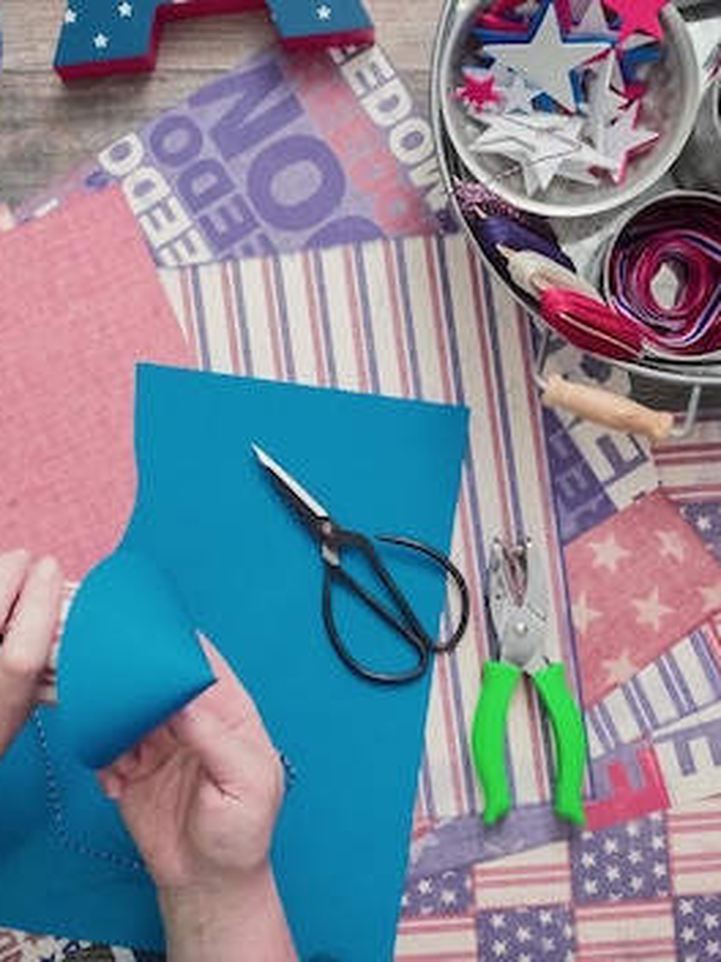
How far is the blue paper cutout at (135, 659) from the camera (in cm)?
56.8
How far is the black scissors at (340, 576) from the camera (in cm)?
77.1
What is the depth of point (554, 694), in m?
0.760
